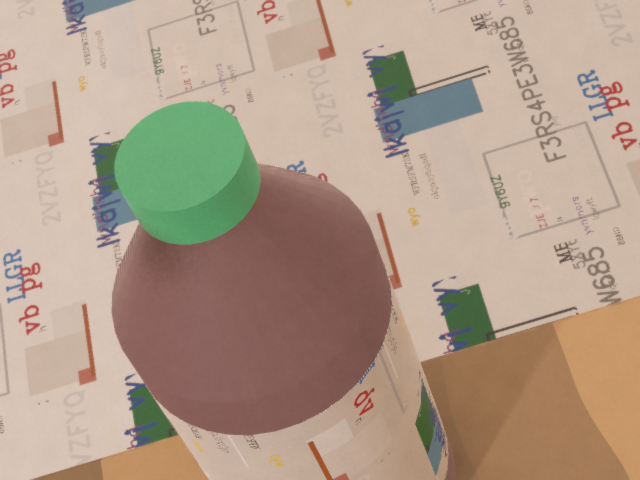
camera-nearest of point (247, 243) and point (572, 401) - point (247, 243)
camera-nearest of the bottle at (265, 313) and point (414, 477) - the bottle at (265, 313)
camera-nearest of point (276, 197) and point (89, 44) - point (276, 197)
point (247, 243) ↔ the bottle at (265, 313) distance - 1.7 cm
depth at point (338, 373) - 37.4 cm
